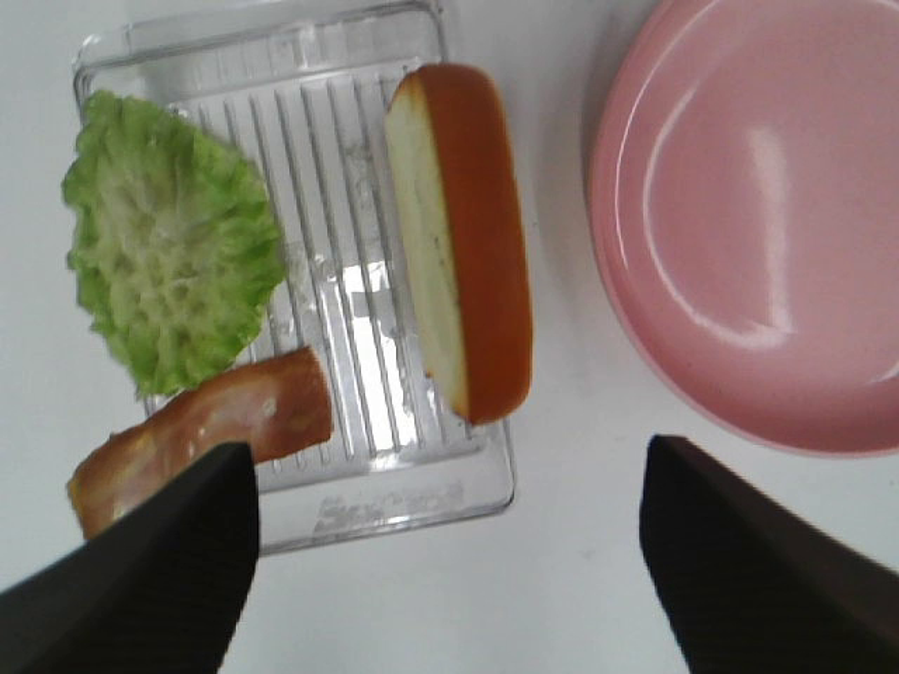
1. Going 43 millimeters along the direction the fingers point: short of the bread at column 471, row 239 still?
yes
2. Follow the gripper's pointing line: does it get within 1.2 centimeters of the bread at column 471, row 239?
no
